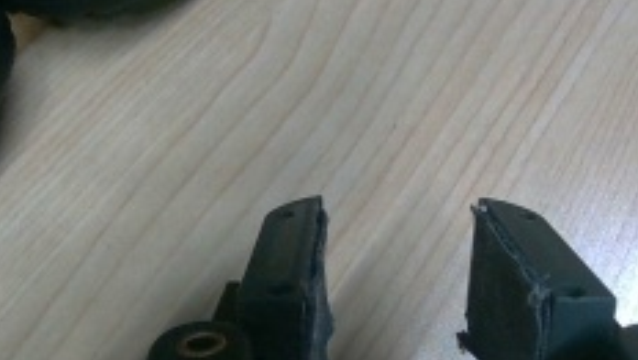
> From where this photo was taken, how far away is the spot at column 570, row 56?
16.4 centimeters
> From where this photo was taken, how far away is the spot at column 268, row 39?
16.7 centimeters
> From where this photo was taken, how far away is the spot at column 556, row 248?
8.1 centimeters
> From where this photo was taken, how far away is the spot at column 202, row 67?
16.4 centimeters
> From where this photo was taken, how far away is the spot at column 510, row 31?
16.7 centimeters
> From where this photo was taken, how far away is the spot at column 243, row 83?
16.2 centimeters
